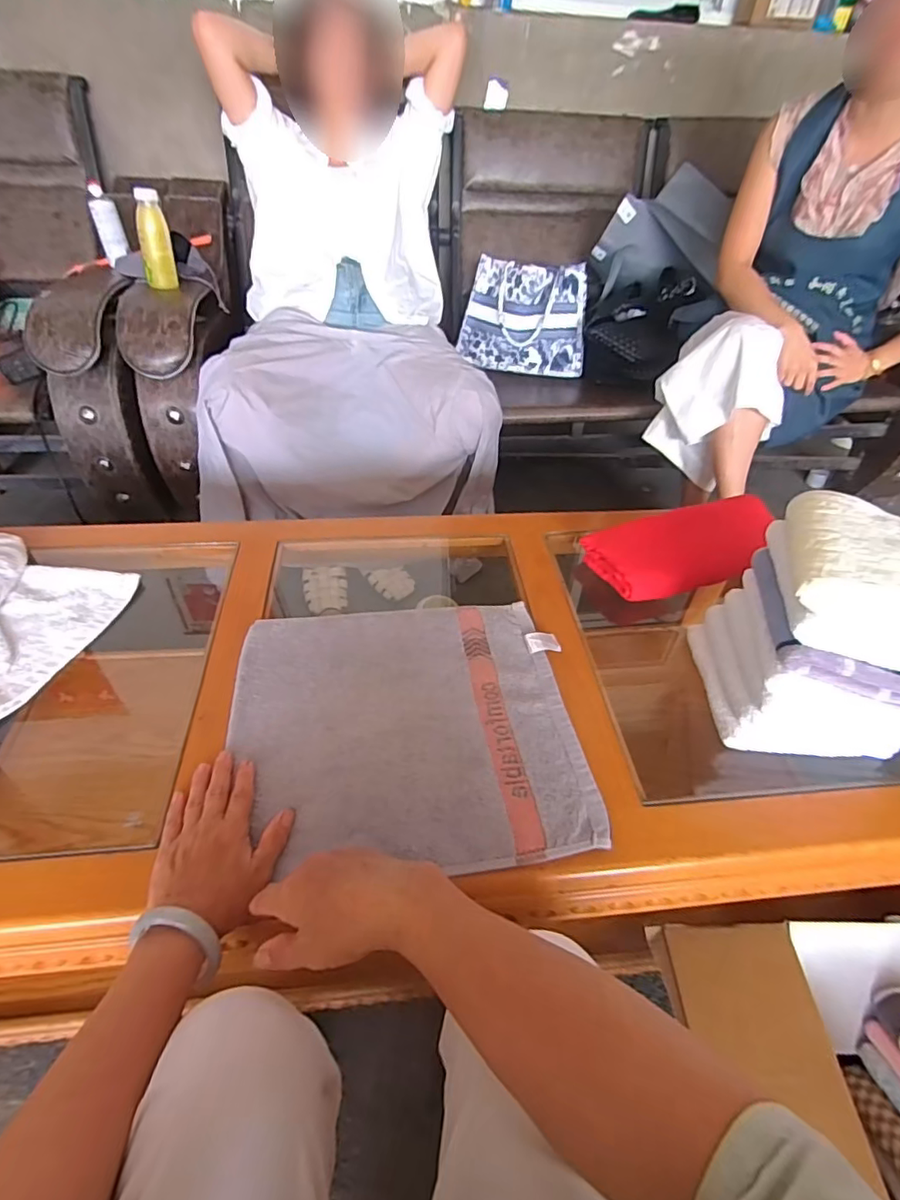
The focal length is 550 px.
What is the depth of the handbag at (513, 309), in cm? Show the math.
Edge pixels: (463, 318), (584, 318)
Physical span ≈ 31.3 cm
Span in the image = 584 - 463 = 121 px
Distance from the camera = focal length * physical span / span in the image = 550 * 31.3 / 121 = 142.3 cm
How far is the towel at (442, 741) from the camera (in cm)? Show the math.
Edge pixels: (225, 743), (580, 743)
Physical span ≈ 38.2 cm
Span in the image = 580 - 225 = 355 px
Distance from the camera = focal length * physical span / span in the image = 550 * 38.2 / 355 = 59.2 cm
